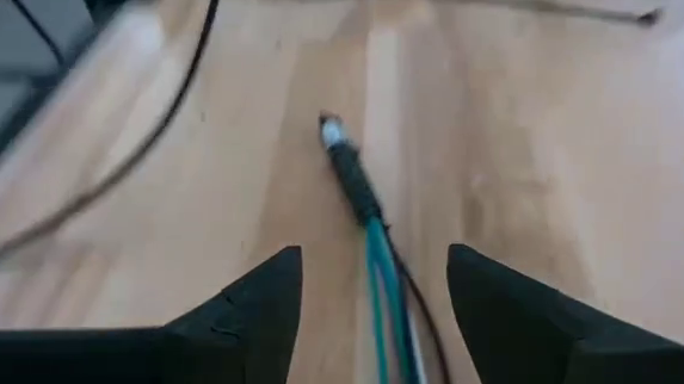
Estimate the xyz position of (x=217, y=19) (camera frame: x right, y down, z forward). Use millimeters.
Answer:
(-84, -117, 259)

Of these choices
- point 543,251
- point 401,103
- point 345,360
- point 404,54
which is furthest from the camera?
point 404,54

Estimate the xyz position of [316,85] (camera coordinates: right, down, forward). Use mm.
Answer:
(-14, -59, 215)

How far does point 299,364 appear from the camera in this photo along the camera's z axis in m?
0.129

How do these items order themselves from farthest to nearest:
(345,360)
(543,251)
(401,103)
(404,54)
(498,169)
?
(404,54) > (401,103) > (498,169) > (543,251) > (345,360)

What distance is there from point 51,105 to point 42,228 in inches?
3.40

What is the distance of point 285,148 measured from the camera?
0.187 metres

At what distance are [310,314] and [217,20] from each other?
0.697ft

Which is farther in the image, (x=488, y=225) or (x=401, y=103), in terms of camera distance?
(x=401, y=103)

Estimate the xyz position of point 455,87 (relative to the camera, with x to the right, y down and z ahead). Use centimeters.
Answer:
(6.2, -5.7, 21.1)

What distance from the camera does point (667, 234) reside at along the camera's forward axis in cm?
15.4

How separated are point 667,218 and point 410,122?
11.6 centimetres

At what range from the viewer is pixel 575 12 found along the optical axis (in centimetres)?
25.1

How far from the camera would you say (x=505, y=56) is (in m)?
0.226

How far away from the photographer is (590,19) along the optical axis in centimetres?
24.5

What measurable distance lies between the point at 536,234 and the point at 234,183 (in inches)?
5.14

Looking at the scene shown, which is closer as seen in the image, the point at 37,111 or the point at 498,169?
the point at 498,169

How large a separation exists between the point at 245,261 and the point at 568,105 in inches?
7.01

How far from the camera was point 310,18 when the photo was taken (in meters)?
0.256

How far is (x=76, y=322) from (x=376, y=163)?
135 millimetres

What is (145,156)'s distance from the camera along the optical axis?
0.186 metres

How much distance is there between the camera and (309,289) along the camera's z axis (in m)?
0.145

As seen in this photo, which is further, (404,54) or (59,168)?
(404,54)
